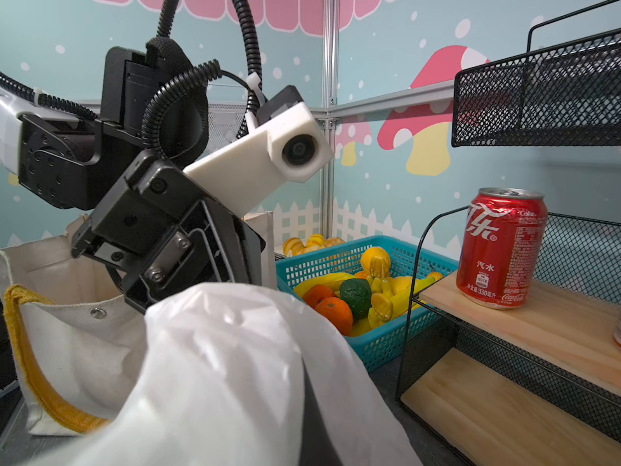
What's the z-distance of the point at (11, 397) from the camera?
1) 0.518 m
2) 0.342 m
2
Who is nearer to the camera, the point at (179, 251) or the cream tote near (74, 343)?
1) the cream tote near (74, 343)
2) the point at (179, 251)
2
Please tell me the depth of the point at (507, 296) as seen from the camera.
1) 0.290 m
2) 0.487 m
1
